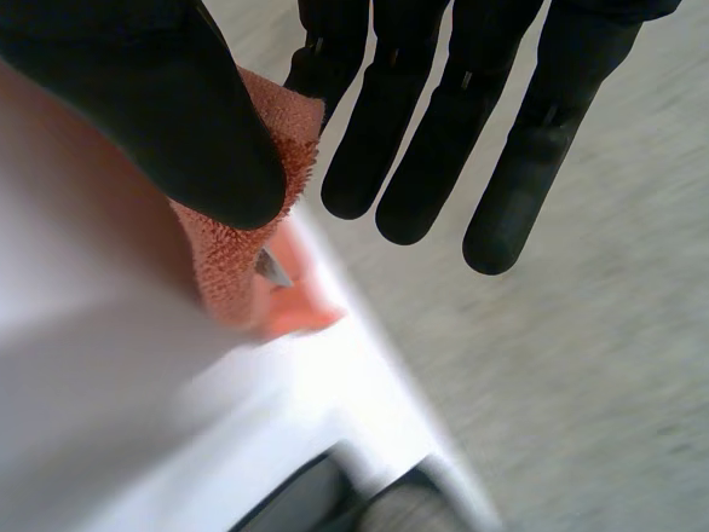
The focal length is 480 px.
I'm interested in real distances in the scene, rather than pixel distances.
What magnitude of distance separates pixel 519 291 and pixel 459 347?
0.092 meters

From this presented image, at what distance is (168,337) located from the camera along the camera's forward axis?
0.874 feet

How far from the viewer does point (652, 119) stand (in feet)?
1.498

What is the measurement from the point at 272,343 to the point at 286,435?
7.4cm

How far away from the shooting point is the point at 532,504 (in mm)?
544

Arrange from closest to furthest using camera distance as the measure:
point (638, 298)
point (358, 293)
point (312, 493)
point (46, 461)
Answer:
point (46, 461), point (312, 493), point (638, 298), point (358, 293)

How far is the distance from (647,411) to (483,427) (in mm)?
167

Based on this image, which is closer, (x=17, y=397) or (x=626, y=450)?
(x=17, y=397)

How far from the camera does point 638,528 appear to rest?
51.4cm

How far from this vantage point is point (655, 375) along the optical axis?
1.601 ft

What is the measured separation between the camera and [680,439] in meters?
0.489

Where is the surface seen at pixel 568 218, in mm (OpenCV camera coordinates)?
(219, -49, 493)

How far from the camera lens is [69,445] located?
0.192 meters

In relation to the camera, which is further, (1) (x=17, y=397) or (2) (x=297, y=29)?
(2) (x=297, y=29)

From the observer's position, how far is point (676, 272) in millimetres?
469

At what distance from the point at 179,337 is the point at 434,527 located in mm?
169

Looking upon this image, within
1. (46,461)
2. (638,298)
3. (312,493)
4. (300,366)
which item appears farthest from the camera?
(638,298)

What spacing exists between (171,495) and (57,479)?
4.9 cm

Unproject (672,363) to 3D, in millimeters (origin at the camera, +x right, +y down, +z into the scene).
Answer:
(317, 97, 482)

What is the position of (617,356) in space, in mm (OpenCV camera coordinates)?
(271, 93, 496)

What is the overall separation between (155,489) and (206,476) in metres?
0.030

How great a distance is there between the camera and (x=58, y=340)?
211 mm

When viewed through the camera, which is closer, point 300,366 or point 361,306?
point 300,366
